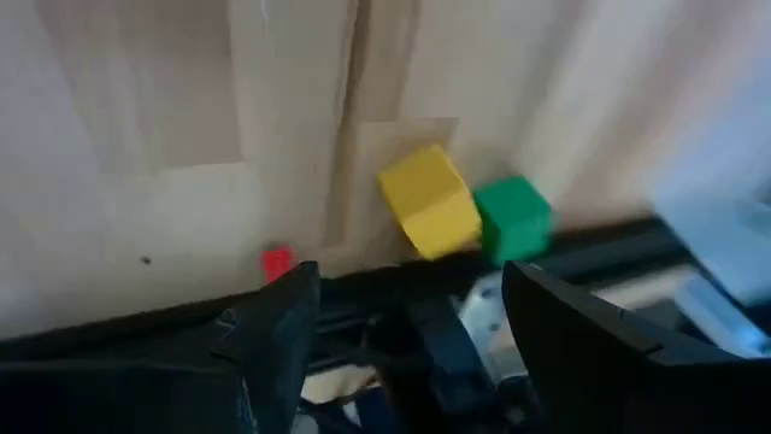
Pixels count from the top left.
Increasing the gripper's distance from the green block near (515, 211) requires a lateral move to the left.
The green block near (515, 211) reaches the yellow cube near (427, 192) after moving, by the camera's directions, 4.7 cm to the left, 0.8 cm up and 2.7 cm back.
